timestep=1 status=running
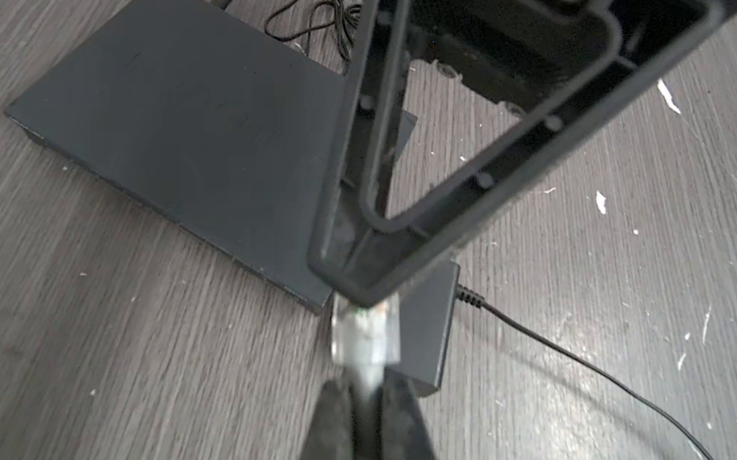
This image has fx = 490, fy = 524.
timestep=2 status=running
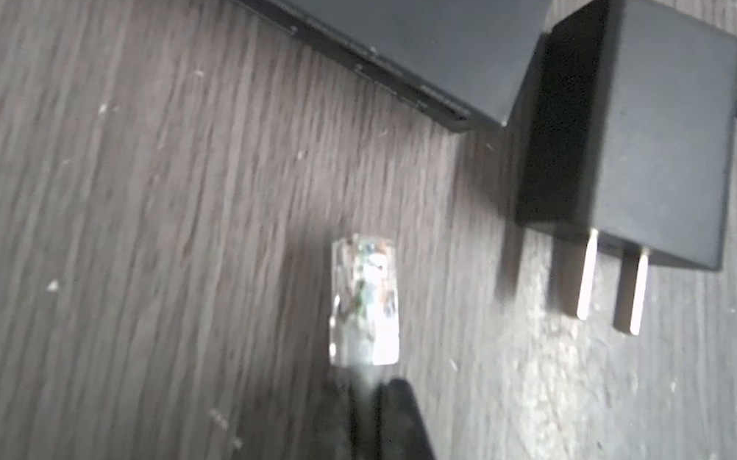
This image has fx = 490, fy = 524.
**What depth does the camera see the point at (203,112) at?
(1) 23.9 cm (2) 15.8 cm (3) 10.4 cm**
(3)

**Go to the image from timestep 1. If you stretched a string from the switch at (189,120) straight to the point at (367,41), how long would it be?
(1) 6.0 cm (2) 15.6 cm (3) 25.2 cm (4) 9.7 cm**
(2)

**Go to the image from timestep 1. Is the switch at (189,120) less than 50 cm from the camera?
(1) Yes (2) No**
(1)

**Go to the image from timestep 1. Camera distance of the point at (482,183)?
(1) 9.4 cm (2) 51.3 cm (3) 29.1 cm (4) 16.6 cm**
(1)

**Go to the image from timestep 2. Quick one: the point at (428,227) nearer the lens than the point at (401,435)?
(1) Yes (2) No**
(2)

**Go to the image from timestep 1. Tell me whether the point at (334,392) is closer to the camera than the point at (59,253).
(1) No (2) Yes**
(2)

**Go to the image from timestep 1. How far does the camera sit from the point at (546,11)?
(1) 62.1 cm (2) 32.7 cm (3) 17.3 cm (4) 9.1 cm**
(4)

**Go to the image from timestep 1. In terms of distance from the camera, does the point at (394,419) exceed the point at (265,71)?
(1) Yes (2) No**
(2)

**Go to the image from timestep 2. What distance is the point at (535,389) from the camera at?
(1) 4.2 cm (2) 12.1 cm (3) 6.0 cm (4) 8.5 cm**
(2)

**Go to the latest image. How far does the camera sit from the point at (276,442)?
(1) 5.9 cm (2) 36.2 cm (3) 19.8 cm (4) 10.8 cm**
(4)

